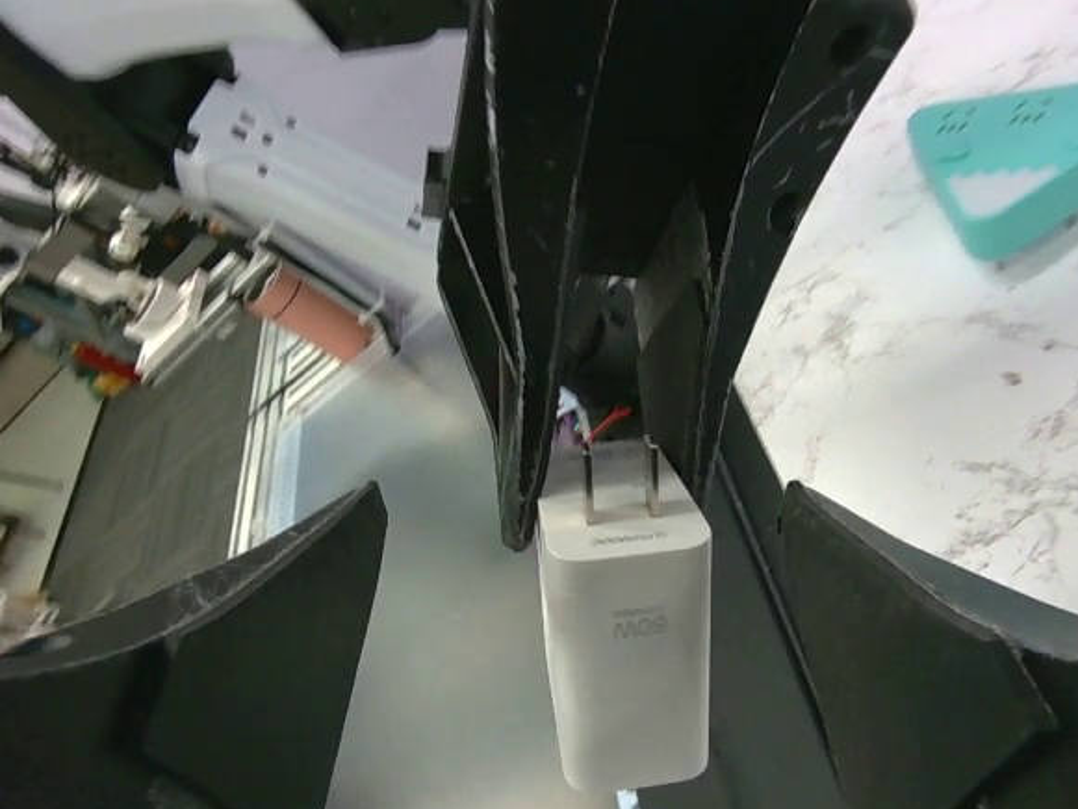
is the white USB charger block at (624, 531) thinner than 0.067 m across yes
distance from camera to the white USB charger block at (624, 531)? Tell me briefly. The depth of the white USB charger block at (624, 531) is 0.139 m.
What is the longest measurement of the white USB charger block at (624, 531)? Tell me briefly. The longest measurement of the white USB charger block at (624, 531) is around 0.073 m.
